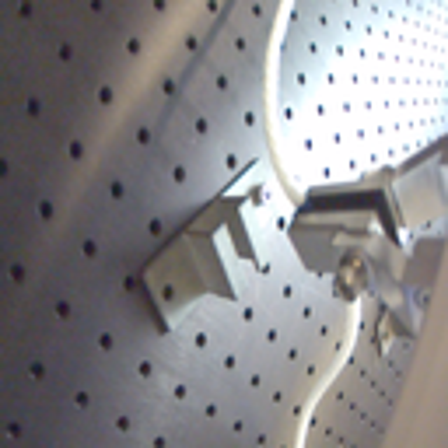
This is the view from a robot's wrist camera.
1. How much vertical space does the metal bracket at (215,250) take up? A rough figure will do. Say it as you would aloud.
three centimetres
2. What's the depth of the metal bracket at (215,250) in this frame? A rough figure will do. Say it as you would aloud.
seventeen centimetres
